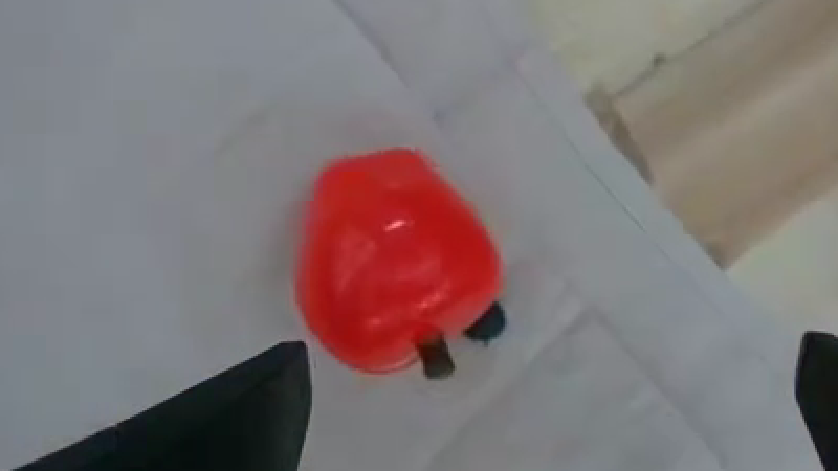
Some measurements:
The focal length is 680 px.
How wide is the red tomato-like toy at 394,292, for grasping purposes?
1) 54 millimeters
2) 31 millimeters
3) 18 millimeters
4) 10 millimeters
1
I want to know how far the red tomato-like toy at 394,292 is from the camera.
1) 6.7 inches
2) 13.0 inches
1
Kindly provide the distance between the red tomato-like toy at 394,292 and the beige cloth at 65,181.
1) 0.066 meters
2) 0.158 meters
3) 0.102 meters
3
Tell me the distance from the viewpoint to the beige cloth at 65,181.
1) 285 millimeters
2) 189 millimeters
2
